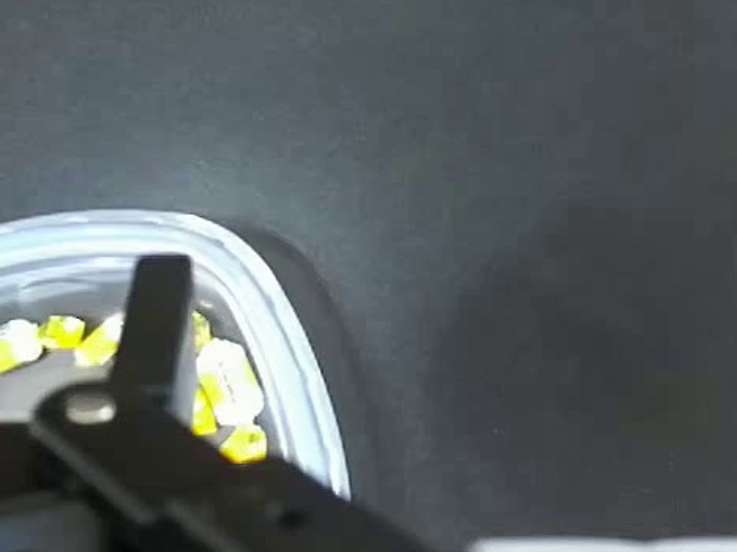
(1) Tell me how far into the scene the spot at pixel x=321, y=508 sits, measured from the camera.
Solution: 94 mm
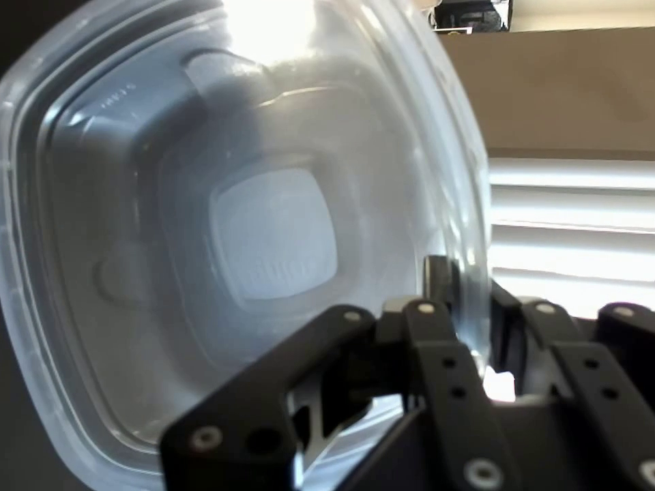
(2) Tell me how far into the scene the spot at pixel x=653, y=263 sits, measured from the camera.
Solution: 880 mm
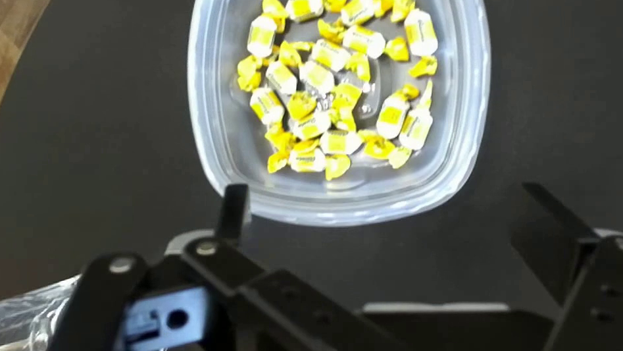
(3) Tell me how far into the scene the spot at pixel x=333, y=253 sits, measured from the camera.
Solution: 337 mm
